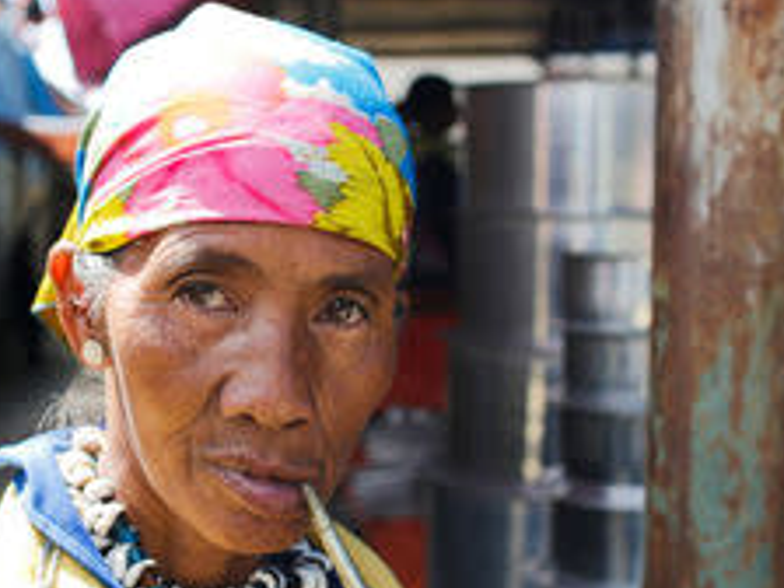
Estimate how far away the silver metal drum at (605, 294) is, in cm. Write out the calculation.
Edge pixels: (560, 289), (650, 289)
Real size ≈ 18.4 cm
Size in the image = 650 − 560 = 90 px
Focal length ≈ 1380 px
Depth = focal length × real size ÷ size in the image = 1380 × 18.4 ÷ 90 = 282.1 cm
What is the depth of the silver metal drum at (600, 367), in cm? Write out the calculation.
Edge pixels: (562, 363), (648, 363)
Real size ≈ 17.6 cm
Size in the image = 648 − 562 = 86 px
Depth = focal length × real size ÷ size in the image = 1380 × 17.6 ÷ 86 = 282.4 cm
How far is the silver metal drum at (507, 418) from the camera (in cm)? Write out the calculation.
Edge pixels: (498, 344), (498, 482)
Real size ≈ 33.2 cm
Size in the image = 482 − 344 = 138 px
Depth = focal length × real size ÷ size in the image = 1380 × 33.2 ÷ 138 = 332.0 cm
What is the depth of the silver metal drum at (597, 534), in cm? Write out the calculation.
Edge pixels: (598, 485), (598, 583)
Real size ≈ 20.0 cm
Size in the image = 583 − 485 = 98 px
Depth = focal length × real size ÷ size in the image = 1380 × 20.0 ÷ 98 = 281.6 cm
